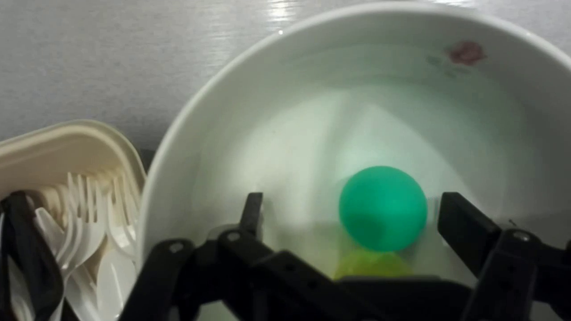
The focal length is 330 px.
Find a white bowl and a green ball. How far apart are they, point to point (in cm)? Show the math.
White bowl: at (345, 97), depth ~ 15.3 cm
Green ball: at (383, 199), depth ~ 16.1 cm
Gap in the image plane ~ 5.2 cm
Depth gap = 16.1 - 15.3 = 0.8 cm
Straight-line distance = sqrt(gap in the image plane**2 + depth gap**2) = sqrt(5.2**2 + 0.8**2) = 5.3 cm
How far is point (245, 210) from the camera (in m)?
0.137
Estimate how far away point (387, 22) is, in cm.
10.6
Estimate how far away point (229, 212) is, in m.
0.162
